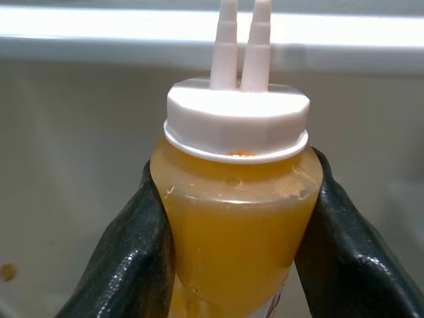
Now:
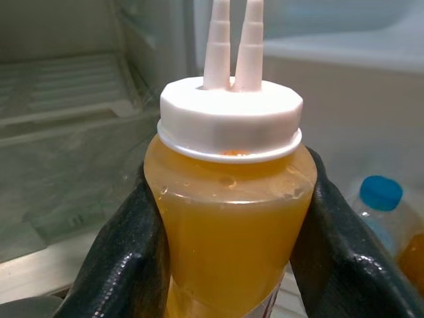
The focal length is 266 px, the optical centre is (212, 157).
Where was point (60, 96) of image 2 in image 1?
out of view
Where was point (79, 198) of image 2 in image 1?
out of view
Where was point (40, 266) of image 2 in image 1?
out of view
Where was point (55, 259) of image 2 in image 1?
out of view
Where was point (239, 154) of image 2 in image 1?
moved
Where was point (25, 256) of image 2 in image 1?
out of view
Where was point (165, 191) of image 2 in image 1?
moved
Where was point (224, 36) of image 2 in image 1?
moved
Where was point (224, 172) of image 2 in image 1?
moved
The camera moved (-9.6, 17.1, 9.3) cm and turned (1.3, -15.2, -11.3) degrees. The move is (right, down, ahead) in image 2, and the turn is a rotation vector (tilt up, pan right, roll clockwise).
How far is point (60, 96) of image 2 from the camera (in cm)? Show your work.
Same point in image 1: out of view, so can't triangulate
Depth by eye ≈ 38.1 cm
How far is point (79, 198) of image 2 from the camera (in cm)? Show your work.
Same point in image 1: out of view, so can't triangulate
Depth by eye ≈ 44.9 cm
